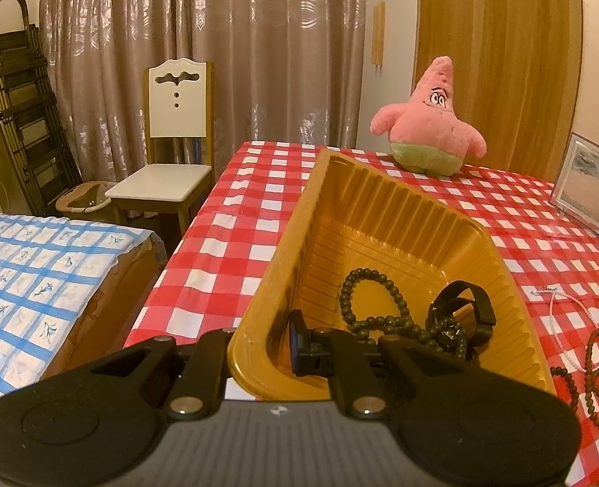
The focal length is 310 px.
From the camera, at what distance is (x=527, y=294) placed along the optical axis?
30.3cm

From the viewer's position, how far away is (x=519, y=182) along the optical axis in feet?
2.013

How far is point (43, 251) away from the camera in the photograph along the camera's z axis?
0.720m

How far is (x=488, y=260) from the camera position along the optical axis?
11.00 inches

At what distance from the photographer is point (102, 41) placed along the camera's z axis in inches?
45.73

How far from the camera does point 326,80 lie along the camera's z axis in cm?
130.9

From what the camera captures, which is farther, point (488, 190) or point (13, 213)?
point (13, 213)

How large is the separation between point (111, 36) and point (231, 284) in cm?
169.5

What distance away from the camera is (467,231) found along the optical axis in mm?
320

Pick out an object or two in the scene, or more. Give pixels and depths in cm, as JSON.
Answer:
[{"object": "yellow tray", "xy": [374, 200], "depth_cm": 32.0}]

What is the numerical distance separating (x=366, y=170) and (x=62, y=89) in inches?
79.83

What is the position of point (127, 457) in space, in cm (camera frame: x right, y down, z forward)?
(-2.8, 3.7, 3.8)

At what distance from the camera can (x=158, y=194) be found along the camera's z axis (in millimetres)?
1197

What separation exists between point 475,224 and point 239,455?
1.144 ft

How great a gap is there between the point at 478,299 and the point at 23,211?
201.6 centimetres

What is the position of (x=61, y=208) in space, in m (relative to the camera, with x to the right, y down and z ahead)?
(-1.320, -0.194, 1.362)

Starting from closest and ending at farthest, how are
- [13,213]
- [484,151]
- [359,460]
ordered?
[359,460] → [484,151] → [13,213]

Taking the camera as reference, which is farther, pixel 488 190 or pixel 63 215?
pixel 63 215
